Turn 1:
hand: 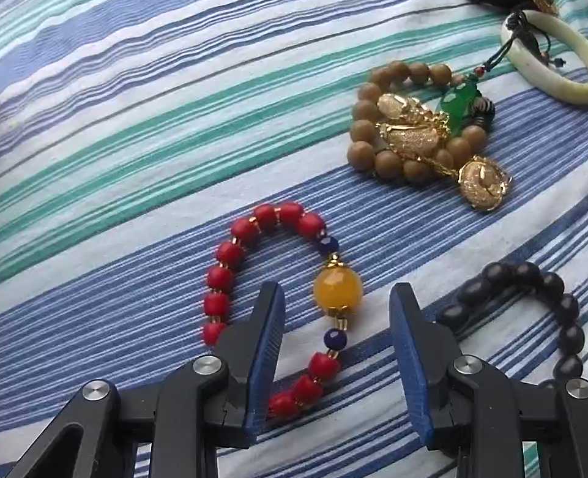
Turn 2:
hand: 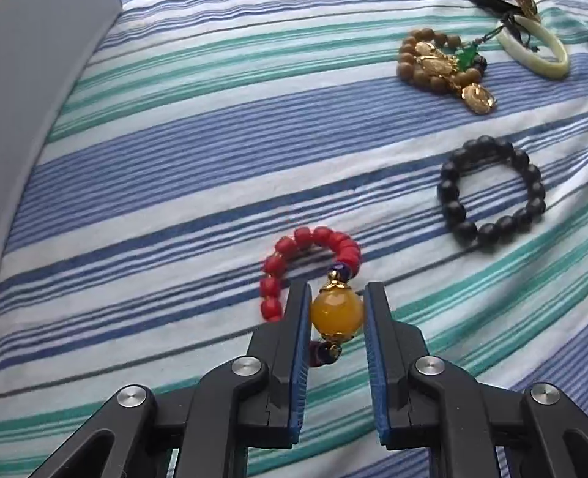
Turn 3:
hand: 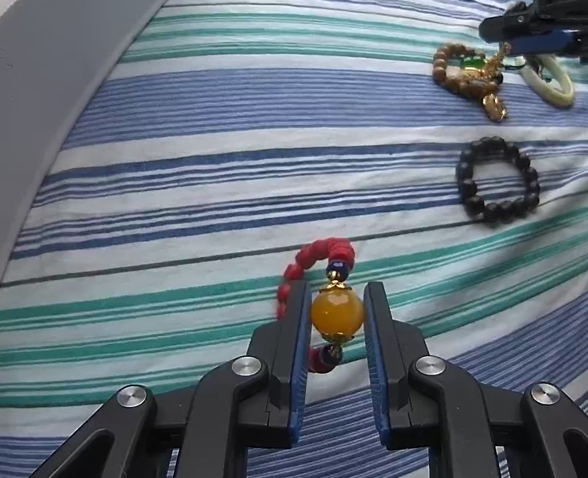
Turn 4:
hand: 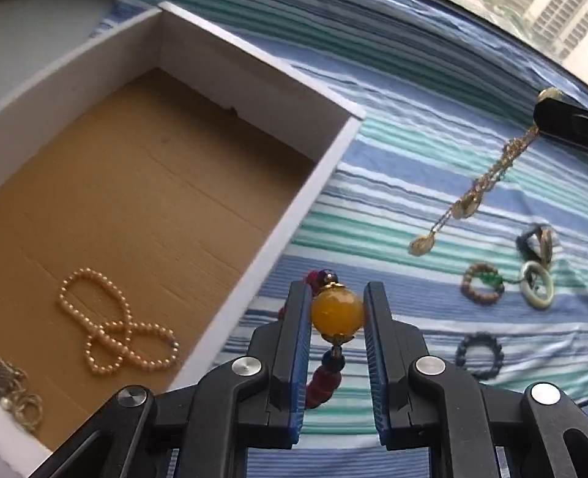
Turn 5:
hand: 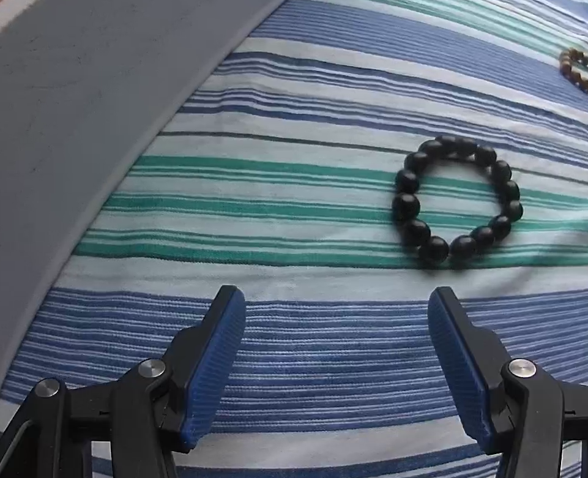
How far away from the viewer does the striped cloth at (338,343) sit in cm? Somewhere near 14 centimeters.
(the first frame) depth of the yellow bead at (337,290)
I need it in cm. 12 centimeters.
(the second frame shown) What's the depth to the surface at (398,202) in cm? Depth: 19 centimeters.
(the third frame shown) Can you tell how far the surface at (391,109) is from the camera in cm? Roughly 24 centimeters from the viewpoint.
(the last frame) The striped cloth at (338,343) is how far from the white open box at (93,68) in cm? I'd say 13 centimeters.
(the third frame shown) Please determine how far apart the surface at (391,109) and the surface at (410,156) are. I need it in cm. approx 4 centimeters
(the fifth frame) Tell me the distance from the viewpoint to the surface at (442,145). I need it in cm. Roughly 18 centimeters from the viewpoint.
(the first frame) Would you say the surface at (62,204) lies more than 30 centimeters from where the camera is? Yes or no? no
